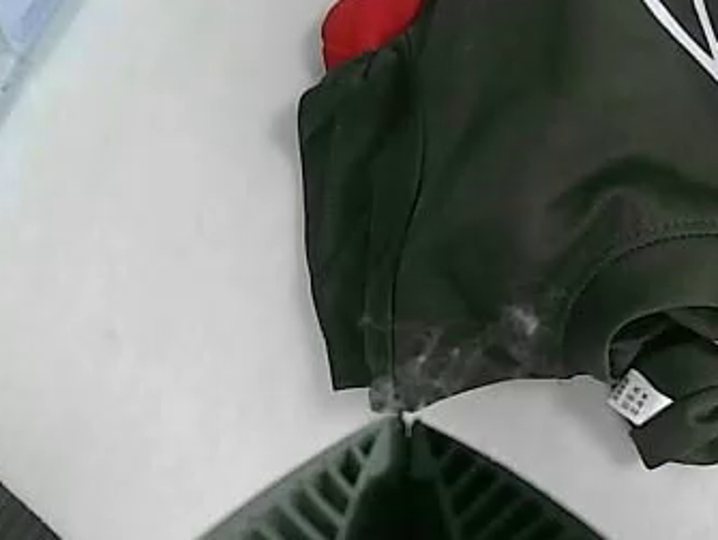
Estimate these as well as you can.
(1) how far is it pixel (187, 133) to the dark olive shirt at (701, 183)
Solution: 19.9 cm
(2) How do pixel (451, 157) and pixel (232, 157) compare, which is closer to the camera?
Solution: pixel (451, 157)
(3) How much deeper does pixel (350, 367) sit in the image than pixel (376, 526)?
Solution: 20.9 cm
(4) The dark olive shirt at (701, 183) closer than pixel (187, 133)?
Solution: yes
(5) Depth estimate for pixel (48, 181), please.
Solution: 39.7 cm
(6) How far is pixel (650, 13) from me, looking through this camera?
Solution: 26.6 cm
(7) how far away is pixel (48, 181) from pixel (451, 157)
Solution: 18.3 cm
